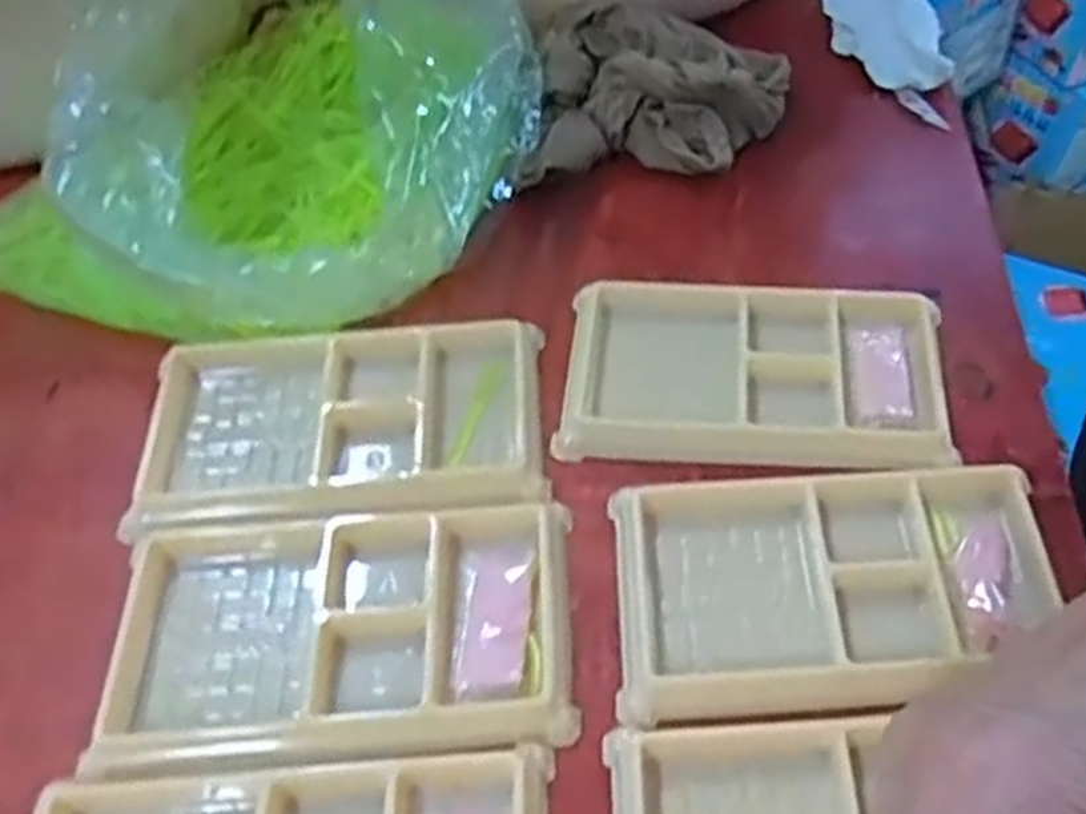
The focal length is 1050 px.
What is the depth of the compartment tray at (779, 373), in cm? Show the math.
Edges: (567, 373), (943, 383)
Real size ≈ 13.6 cm
Size in the image = √((943 - 567)² + (383 - 373)²) = 376 px
Depth = focal length · real size / size in the image = 1050 · 13.6 / 376 = 38.0 cm
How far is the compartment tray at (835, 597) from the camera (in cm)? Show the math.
Edges: (618, 609), (1055, 580)
Real size ≈ 13.6 cm
Size in the image = √((1055 - 618)² + (609 - 580)²) = 438 px
Depth = focal length · real size / size in the image = 1050 · 13.6 / 438 = 32.6 cm
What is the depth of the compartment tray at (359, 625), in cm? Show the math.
Edges: (112, 656), (568, 622)
Real size ≈ 13.8 cm
Size in the image = √((568 - 112)² + (656 - 622)²) = 457 px
Depth = focal length · real size / size in the image = 1050 · 13.8 / 457 = 31.7 cm
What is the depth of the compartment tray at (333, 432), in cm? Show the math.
Edges: (142, 448), (537, 415)
Real size ≈ 13.8 cm
Size in the image = √((537 - 142)² + (448 - 415)²) = 396 px
Depth = focal length · real size / size in the image = 1050 · 13.8 / 396 = 36.6 cm
